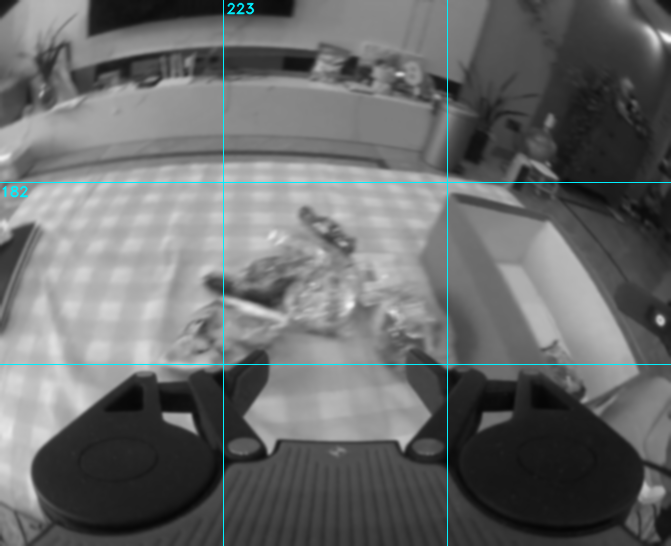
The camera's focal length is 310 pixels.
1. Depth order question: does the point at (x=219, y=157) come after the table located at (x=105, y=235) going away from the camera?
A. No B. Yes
B
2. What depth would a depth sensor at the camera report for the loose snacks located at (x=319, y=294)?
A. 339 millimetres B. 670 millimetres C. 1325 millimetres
A
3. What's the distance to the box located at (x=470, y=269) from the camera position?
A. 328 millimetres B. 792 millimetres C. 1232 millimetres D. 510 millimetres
A
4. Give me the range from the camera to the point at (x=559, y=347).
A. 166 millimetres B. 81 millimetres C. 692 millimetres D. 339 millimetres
D
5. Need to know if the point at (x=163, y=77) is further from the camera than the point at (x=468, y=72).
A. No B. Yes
A
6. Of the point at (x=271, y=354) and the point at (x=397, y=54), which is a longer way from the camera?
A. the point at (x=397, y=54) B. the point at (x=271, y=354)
A
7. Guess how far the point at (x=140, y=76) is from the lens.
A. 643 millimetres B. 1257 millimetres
B
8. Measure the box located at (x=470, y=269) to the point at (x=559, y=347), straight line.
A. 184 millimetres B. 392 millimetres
A
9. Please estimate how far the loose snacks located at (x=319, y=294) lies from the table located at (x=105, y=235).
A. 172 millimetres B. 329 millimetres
B
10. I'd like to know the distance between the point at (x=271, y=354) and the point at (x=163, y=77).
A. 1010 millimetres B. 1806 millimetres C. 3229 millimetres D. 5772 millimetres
B
